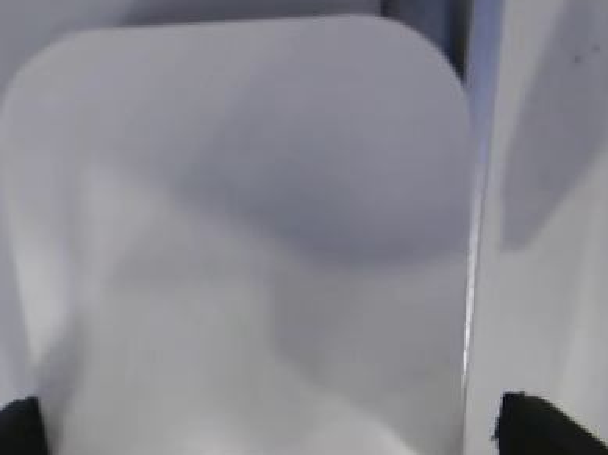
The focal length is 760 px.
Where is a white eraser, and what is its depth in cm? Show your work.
Pixel: (244, 330)
Edges: (33, 352), (461, 352)
Apparent size = 461 − 33 = 428 px
True size ≈ 6.3 cm
Distance from the camera = focal length × true size / apparent size = 760 × 6.3 / 428 = 11.2 cm
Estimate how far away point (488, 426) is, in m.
0.168
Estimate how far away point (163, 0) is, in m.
0.122
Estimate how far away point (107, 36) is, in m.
0.102
